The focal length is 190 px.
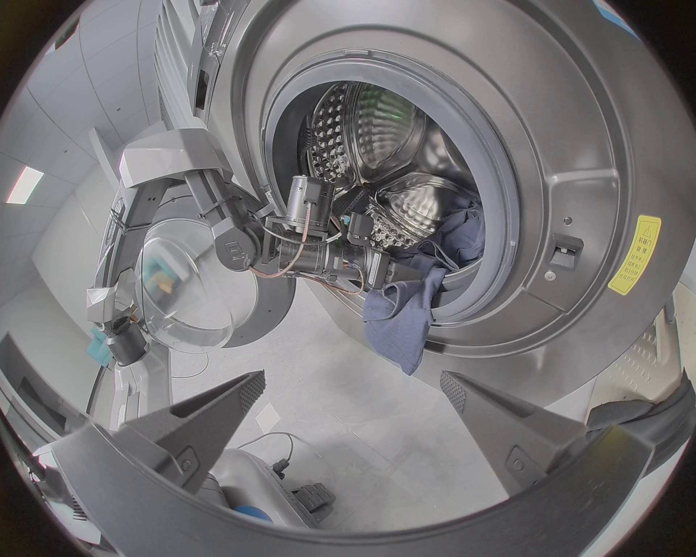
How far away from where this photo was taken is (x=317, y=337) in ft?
2.36

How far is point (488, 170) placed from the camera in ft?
0.27

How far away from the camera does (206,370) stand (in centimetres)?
81.3

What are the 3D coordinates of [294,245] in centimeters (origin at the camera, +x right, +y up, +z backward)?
(-6.4, 3.8, -21.7)

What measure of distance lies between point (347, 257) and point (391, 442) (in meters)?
0.47

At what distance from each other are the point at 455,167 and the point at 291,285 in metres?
0.43

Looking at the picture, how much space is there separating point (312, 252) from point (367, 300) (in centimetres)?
13.3

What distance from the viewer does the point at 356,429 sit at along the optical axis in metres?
0.42

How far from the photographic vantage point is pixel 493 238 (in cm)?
10.7

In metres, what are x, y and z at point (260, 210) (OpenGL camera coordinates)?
(-0.161, 0.121, -0.314)

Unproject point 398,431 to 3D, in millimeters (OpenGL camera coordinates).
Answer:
(126, -391, -384)

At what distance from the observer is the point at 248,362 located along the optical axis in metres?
0.75

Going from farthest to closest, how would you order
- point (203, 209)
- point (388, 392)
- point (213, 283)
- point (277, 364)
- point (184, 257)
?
point (277, 364)
point (388, 392)
point (213, 283)
point (184, 257)
point (203, 209)

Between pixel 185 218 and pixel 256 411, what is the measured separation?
0.67 m

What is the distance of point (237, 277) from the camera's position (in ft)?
1.19

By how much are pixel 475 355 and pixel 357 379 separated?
41.2 centimetres

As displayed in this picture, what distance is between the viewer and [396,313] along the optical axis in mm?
258

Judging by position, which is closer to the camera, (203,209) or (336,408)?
(203,209)

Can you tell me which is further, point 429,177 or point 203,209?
point 429,177

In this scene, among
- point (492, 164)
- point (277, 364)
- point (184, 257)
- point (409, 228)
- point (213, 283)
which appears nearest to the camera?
point (492, 164)

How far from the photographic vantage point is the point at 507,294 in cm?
12.9

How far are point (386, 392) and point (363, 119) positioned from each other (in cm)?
73.0
